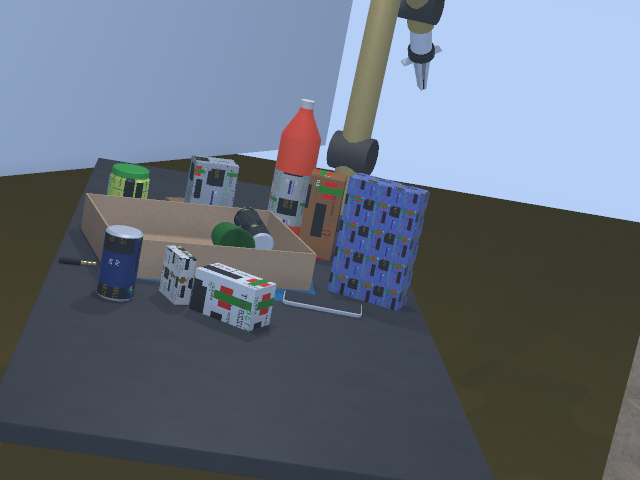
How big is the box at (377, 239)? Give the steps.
True span ≈ 24.2 cm
Edge pixels: (364, 301), (390, 181)
Span in pixels = √((390 − 364)² + (301 − 181)²) = 123 px
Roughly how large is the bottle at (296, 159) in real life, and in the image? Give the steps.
True span ≈ 27.0 cm
Edge pixels: (284, 223), (308, 100)
Span in pixels = √((308 − 284)² + (223 − 100)²) = 125 px
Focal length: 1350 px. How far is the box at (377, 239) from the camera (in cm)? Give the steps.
Depth = focal length × true span ÷ span in pixels = 1350 × 24.2 ÷ 123 = 265.6 cm
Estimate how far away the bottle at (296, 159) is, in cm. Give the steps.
Depth = focal length × true span ÷ span in pixels = 1350 × 27.0 ÷ 125 = 291.6 cm
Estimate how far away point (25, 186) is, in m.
5.752
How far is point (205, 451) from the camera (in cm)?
183.2
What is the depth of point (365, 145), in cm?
309.3
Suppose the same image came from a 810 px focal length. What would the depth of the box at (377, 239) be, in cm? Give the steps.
Depth = focal length × true span ÷ span in pixels = 810 × 24.2 ÷ 123 = 159.4 cm
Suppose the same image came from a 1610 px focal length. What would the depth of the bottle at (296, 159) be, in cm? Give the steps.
Depth = focal length × true span ÷ span in pixels = 1610 × 27.0 ÷ 125 = 347.8 cm
